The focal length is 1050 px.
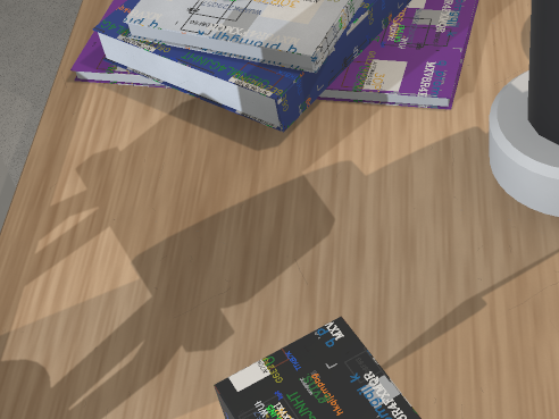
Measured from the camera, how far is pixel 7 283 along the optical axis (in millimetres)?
565

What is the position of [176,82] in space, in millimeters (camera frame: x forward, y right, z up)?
(639, -62, 77)

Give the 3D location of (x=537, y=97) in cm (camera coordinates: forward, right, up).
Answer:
(51.7, 12.8, 5.6)

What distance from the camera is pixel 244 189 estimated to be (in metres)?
0.587

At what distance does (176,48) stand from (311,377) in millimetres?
283

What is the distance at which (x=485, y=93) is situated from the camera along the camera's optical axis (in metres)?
0.612

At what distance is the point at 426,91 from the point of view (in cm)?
60.7

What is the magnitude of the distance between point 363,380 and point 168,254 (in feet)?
0.613

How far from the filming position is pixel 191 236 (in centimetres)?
56.8

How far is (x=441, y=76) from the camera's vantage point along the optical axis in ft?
2.013

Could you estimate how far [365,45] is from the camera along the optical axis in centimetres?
64.1

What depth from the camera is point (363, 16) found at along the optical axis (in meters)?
0.626

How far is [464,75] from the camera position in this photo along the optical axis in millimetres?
626

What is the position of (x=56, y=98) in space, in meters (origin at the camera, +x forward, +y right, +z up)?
(0.668, -0.141, 0.070)
